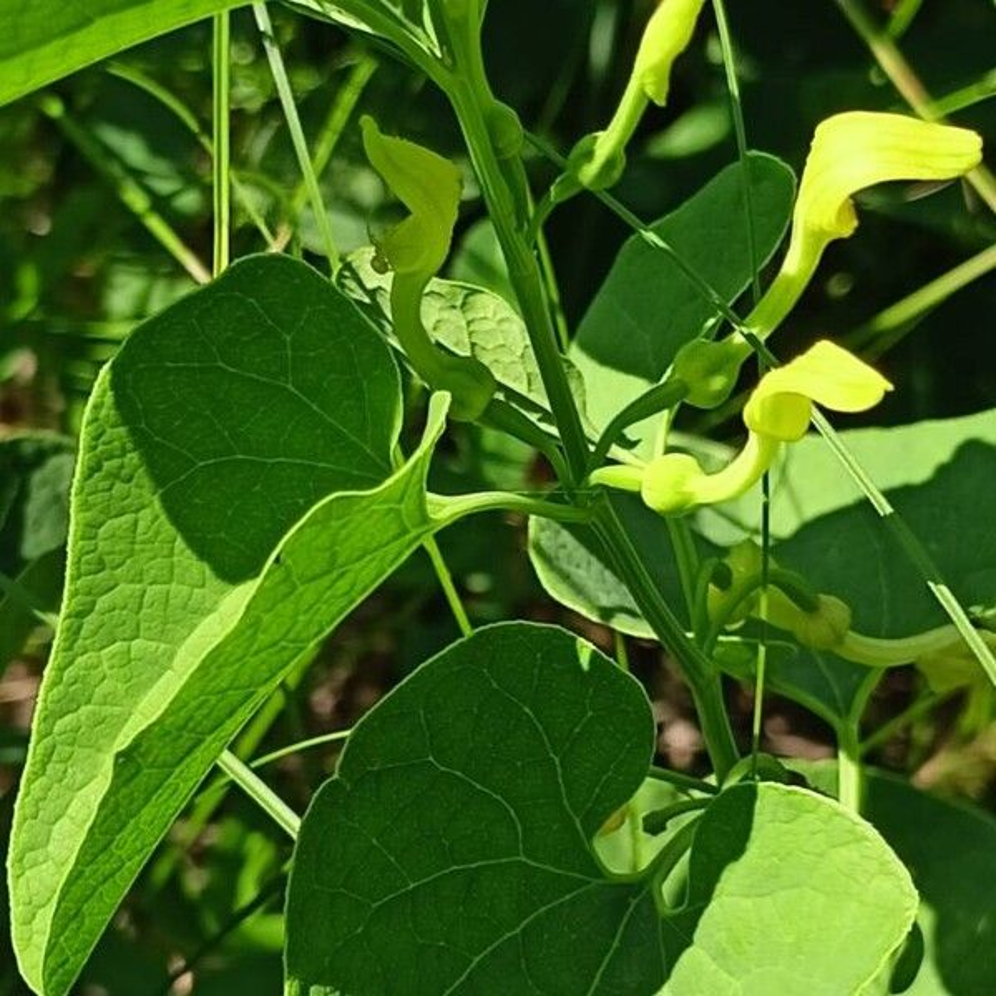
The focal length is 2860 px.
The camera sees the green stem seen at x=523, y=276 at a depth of 26 centimetres.
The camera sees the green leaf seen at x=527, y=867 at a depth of 26 centimetres.
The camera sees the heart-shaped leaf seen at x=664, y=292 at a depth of 31 centimetres.
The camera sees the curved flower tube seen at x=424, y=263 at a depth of 26 centimetres.
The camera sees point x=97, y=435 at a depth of 26 centimetres.
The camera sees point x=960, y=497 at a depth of 31 centimetres.
